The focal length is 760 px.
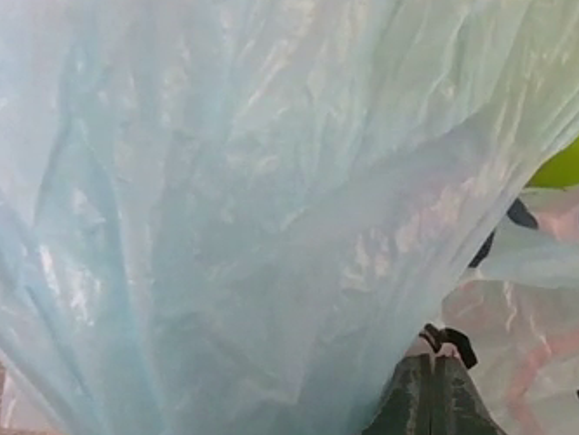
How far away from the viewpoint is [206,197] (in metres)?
0.155

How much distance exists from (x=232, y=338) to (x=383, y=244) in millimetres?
33

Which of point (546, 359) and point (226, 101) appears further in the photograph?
point (226, 101)

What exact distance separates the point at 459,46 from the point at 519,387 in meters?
0.068

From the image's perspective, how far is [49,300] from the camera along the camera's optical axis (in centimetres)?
15.2

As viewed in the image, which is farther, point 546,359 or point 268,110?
point 268,110

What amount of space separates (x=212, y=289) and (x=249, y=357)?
0.015 m

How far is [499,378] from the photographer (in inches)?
5.42

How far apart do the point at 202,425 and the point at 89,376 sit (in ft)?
0.079

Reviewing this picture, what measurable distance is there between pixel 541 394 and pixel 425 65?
68 millimetres

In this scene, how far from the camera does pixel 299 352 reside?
0.139m

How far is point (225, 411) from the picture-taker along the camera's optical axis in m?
0.139

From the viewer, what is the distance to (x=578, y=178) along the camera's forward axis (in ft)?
0.499

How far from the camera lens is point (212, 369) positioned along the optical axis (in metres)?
0.142

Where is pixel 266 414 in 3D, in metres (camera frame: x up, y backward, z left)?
(-0.036, -0.137, 0.004)

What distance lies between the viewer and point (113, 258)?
0.152 meters

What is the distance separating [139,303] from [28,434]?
2.62 inches

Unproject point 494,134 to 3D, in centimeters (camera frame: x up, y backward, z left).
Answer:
(1.6, -14.1, -3.9)

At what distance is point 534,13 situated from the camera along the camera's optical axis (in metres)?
0.144

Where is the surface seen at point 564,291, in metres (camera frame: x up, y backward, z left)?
(-0.014, -0.136, -0.052)
